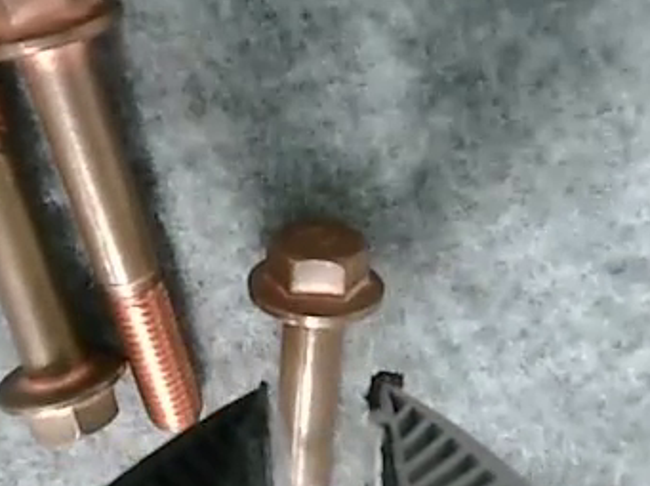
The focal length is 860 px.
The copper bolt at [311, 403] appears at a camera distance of 13.4 centimeters.
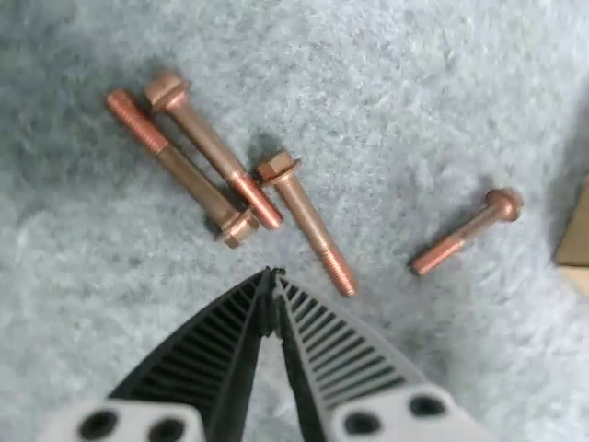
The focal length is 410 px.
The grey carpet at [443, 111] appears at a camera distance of 22.6 centimeters.
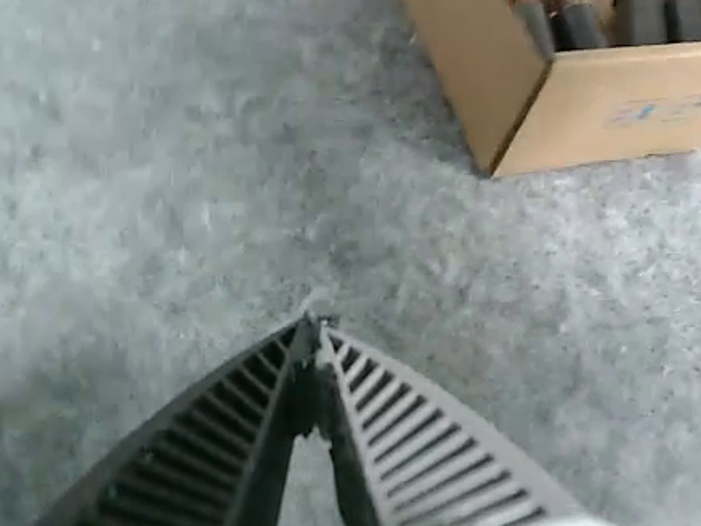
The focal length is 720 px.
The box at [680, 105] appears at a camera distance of 22.9 centimeters.
